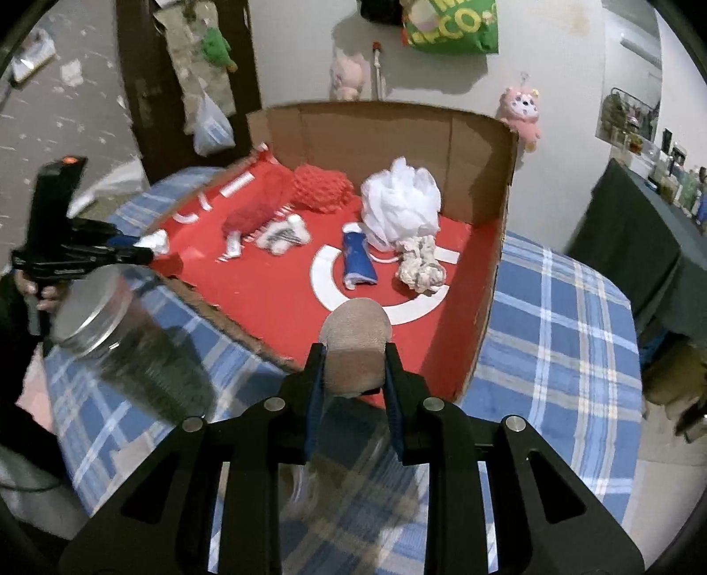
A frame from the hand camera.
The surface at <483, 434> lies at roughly 6.4cm from the camera.
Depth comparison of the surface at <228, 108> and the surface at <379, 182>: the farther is the surface at <228, 108>.
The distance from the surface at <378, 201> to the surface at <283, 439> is 24.9cm.
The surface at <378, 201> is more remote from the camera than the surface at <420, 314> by 4.9cm.
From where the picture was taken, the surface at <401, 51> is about 82.9cm away.
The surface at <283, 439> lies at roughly 6.6cm from the camera.
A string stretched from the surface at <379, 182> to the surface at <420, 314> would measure 15.0cm.
